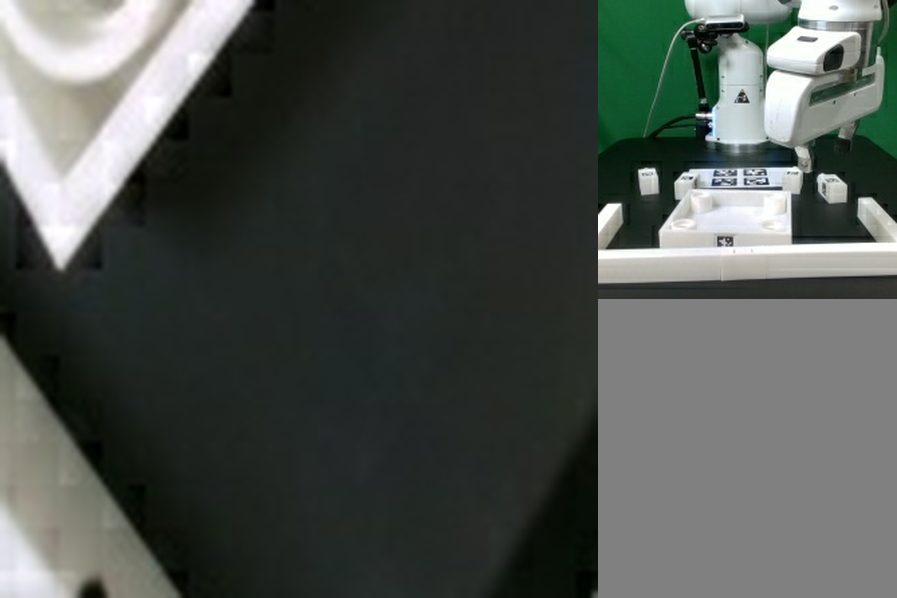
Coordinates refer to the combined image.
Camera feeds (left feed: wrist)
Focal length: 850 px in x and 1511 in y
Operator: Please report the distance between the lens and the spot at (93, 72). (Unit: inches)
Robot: 6.1
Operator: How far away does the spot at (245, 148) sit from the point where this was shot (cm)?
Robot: 18.5
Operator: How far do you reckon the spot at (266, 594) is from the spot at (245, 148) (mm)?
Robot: 59
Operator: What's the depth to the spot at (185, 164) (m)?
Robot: 0.186
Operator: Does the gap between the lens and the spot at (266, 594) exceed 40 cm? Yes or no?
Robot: No.
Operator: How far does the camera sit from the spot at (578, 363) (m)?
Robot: 0.190
